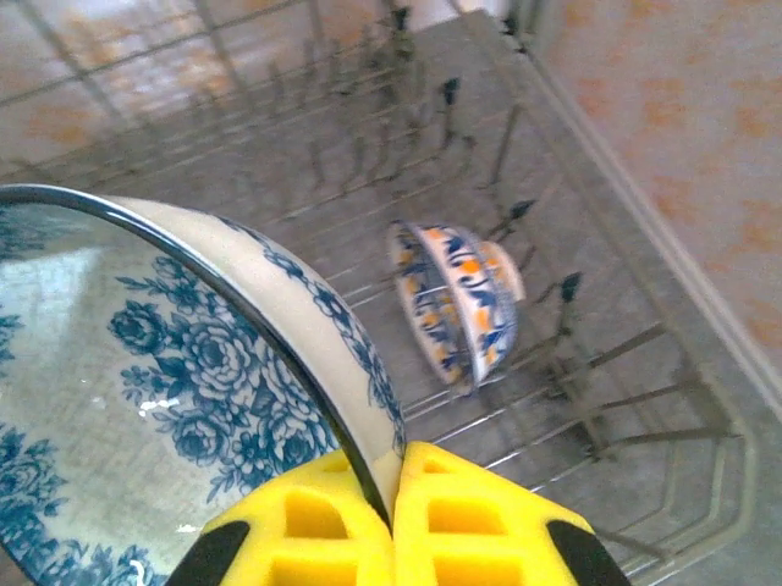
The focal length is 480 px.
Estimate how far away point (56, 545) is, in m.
0.122
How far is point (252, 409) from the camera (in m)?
0.135
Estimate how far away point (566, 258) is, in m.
0.413
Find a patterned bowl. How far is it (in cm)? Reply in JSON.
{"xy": [460, 287], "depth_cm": 25.6}
